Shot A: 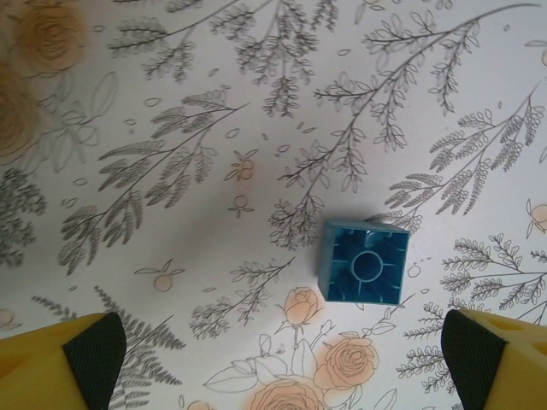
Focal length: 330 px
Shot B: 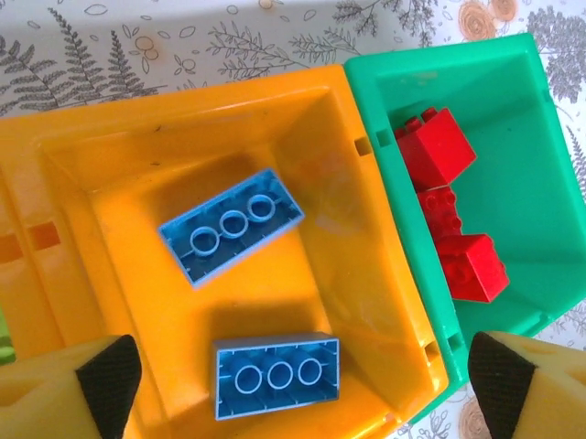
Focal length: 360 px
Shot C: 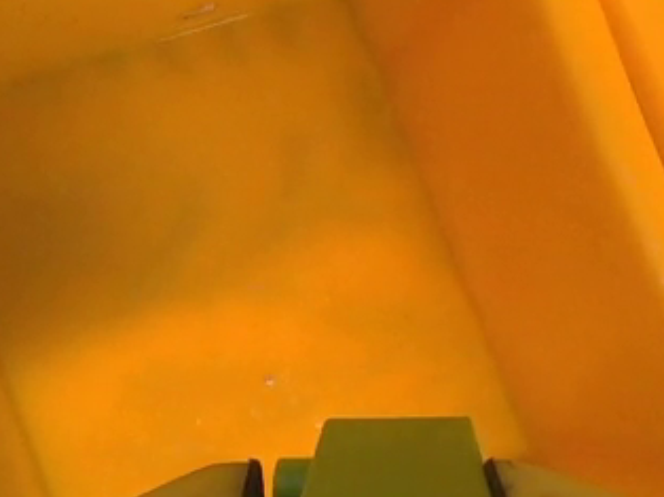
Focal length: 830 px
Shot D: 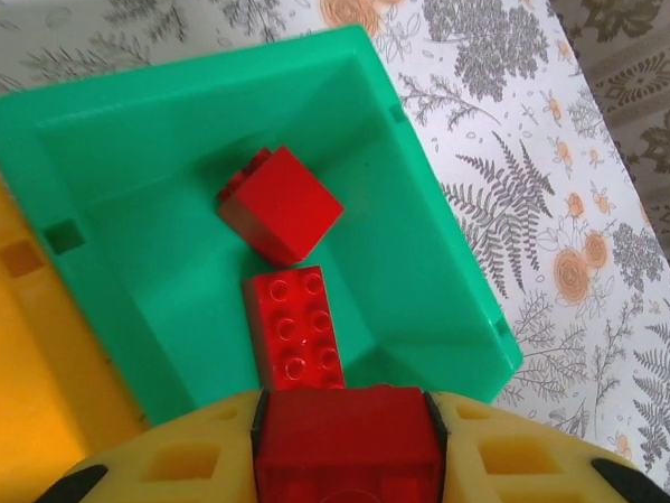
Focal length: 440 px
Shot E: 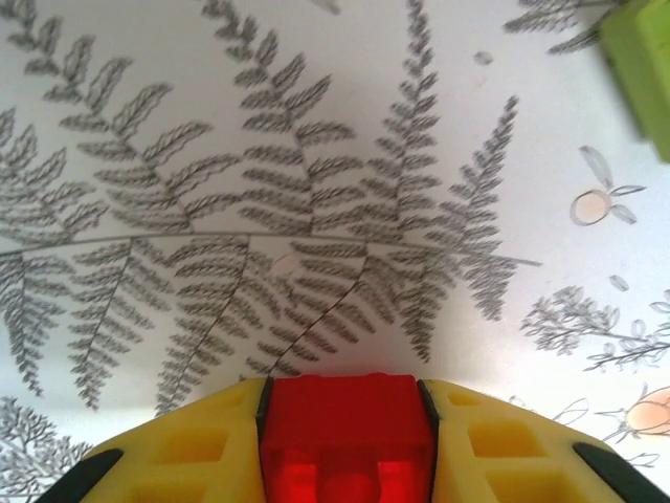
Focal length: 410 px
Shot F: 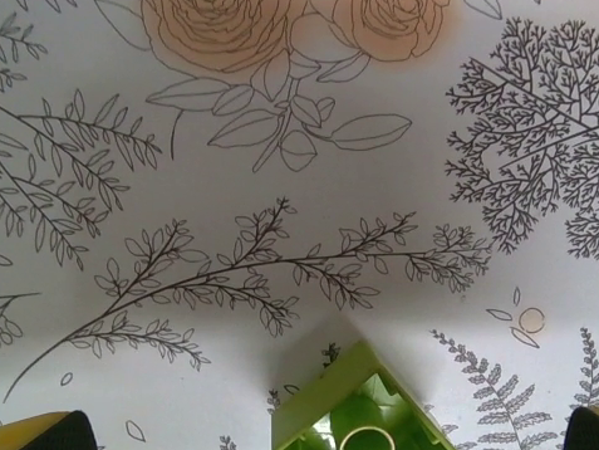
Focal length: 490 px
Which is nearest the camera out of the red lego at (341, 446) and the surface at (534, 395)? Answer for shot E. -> the red lego at (341, 446)
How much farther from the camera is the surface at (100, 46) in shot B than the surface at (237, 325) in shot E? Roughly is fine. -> 9 centimetres
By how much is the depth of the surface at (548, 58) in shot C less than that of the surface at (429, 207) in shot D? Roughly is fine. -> 3 centimetres
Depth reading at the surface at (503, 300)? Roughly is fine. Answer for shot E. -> 10 centimetres
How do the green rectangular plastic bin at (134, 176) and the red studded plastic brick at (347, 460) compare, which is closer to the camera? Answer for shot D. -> the red studded plastic brick
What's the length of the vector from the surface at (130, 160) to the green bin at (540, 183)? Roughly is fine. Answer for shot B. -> 21 centimetres
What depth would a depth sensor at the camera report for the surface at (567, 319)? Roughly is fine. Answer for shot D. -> 31 centimetres
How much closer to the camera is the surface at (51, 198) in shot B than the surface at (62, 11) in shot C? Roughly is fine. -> 5 centimetres
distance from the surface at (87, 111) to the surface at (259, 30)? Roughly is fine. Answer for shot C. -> 4 centimetres
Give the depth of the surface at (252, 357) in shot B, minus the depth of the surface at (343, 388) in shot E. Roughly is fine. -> 9 centimetres
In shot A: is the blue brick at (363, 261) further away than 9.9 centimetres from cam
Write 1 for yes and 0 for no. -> 1
